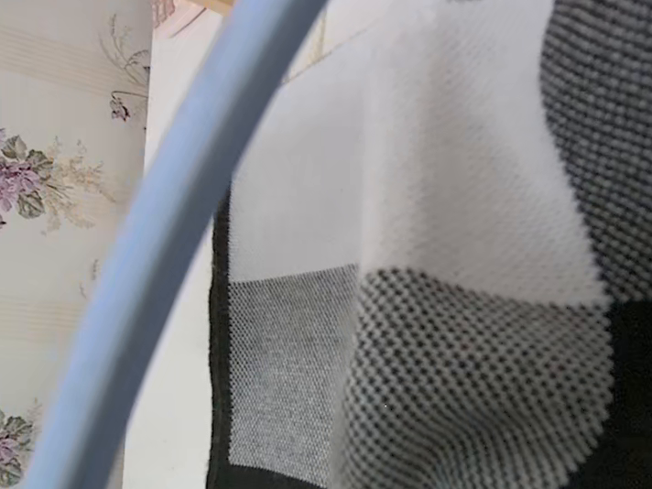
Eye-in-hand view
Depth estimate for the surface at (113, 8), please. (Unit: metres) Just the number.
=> 0.652
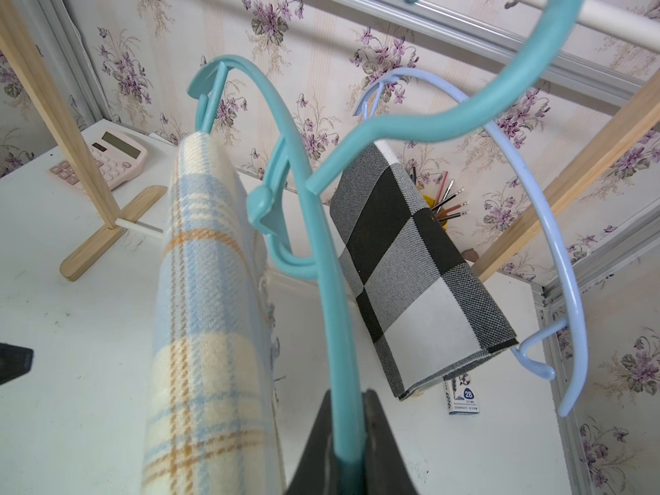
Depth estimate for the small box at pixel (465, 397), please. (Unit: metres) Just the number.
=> 0.452
